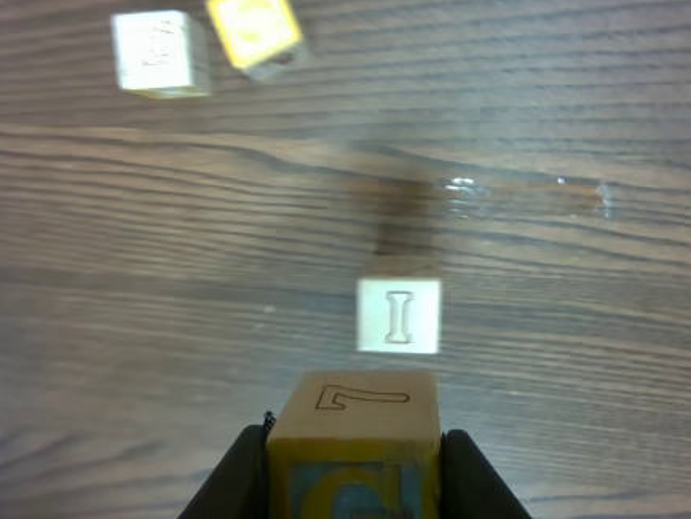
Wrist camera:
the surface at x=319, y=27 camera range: 24.1 cm
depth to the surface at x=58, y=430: 29.0 cm
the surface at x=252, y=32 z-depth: 21.5 cm
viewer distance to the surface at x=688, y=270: 23.2 cm
